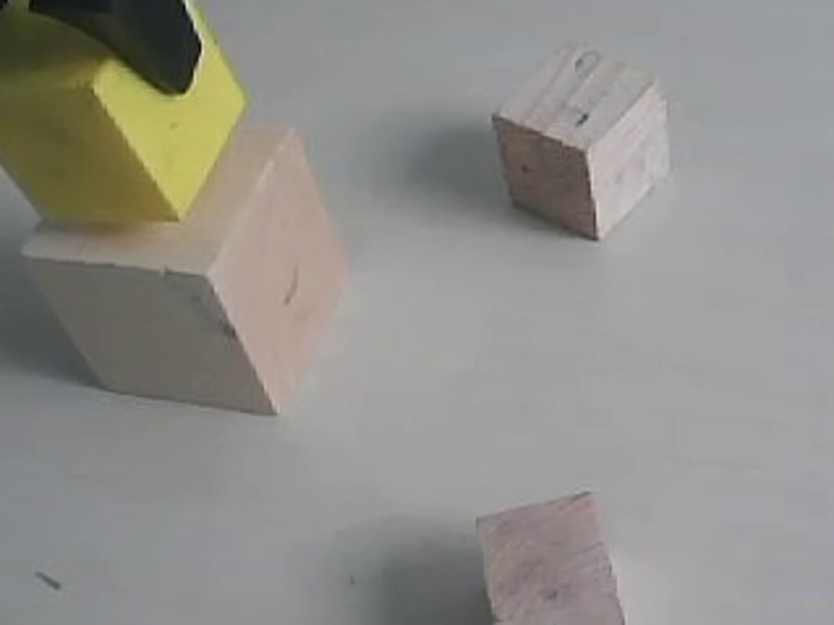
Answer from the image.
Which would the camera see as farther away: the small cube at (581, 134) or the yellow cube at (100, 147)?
Of the small cube at (581, 134) and the yellow cube at (100, 147), the one farther from the camera is the small cube.
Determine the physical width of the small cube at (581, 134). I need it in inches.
The true width of the small cube at (581, 134) is 3.0 inches.
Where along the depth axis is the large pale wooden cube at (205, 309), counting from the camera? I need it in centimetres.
The large pale wooden cube at (205, 309) has a depth from the camera of 45.7 centimetres.
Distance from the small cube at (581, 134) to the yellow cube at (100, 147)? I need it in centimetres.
The 3D distance between the yellow cube at (100, 147) and the small cube at (581, 134) comes to 18.0 centimetres.
